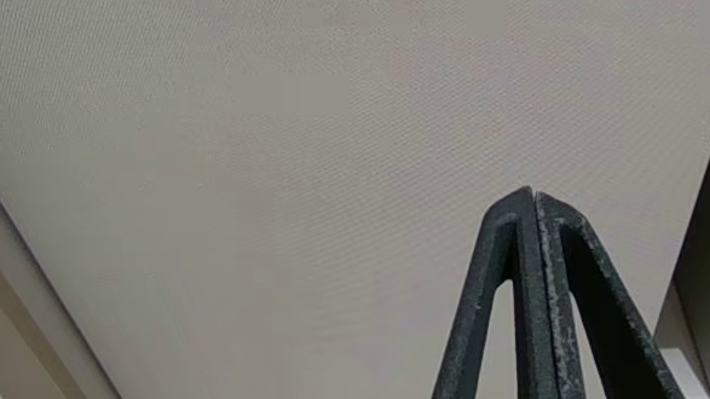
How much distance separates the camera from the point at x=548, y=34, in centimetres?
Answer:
Close to 38.0 centimetres.
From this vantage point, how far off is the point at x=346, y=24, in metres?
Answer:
Estimated at 0.381 metres.
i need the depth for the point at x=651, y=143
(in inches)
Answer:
I'd estimate 16.8 inches.
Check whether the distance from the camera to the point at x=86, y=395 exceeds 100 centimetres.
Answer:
No
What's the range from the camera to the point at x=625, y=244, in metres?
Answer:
I'd say 0.489 metres.
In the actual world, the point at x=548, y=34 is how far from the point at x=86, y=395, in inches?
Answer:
Estimated: 15.7 inches.
